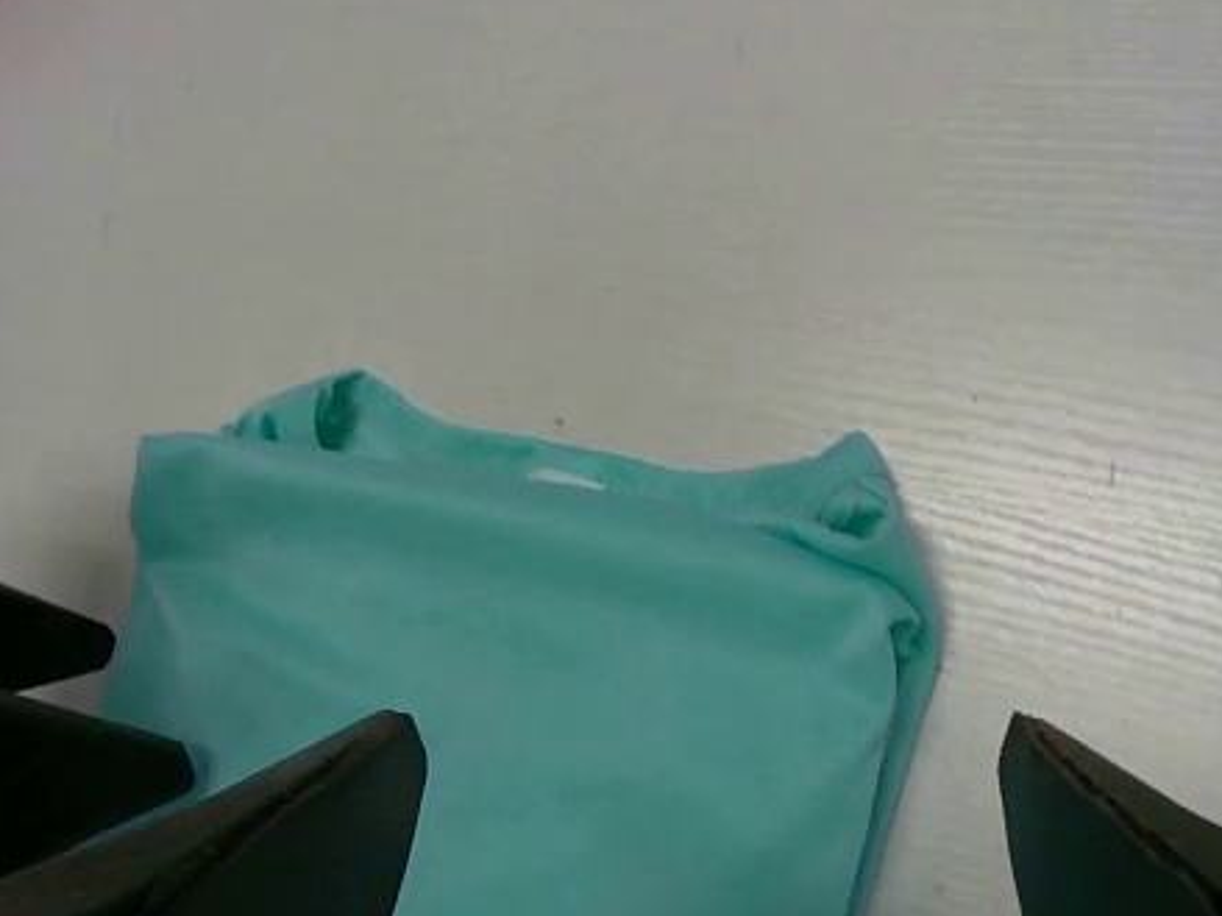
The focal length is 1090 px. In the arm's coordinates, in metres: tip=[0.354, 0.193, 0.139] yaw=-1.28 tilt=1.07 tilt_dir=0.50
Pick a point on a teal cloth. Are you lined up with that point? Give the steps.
Teal cloth: at (663, 675)
Spot straight below the gripper: (909, 761)
Error right in the image ≈ -0.060 m
Error up in the image ≈ 0.022 m
Image right, in the arm's axes = (cos(yaw), sin(yaw)) = (cos(-1.28), sin(-1.28)) = (0.287, -0.958)
Image up, in the arm's axes = (-sin(yaw), cos(yaw)) = (0.958, 0.287)
Move = error right × image right + error up × image up = -0.060 × (0.287, -0.958) + 0.022 × (0.958, 0.287) = (0.004, 0.064) m
Target = tip + move = (0.354, 0.193) + (0.004, 0.064) = (0.358, 0.257) m
Distance to move = √(0.004² + 0.064²) = 0.064 m
Lined up (within 0.02 m)? 0.064 ≥ 0.02, so no
